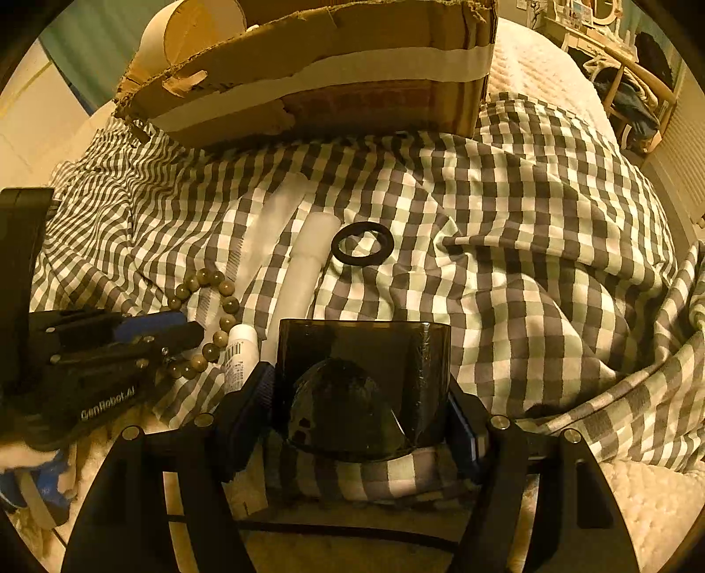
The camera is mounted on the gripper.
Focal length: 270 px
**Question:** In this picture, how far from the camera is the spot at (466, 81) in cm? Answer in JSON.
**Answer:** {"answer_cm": 11.2}

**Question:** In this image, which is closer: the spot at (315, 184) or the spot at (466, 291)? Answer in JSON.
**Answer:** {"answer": "spot at (466, 291)"}

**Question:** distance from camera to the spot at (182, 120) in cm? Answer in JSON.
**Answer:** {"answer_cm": 14.2}

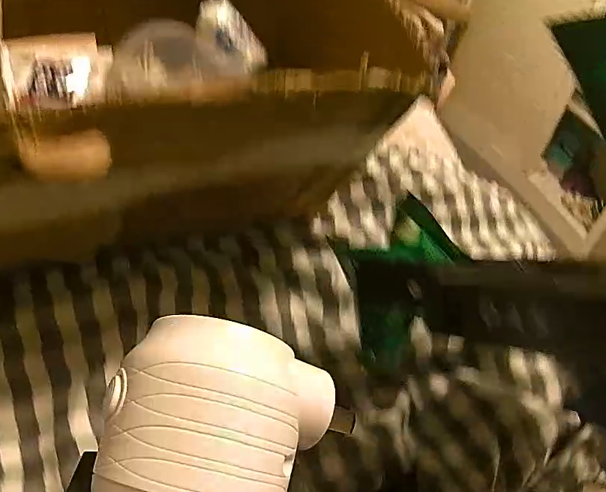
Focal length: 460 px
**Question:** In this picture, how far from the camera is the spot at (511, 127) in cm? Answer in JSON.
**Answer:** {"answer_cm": 203.7}

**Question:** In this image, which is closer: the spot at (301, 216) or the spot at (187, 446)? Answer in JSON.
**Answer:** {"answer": "spot at (187, 446)"}

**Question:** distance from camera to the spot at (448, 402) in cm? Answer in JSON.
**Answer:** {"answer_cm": 22.2}

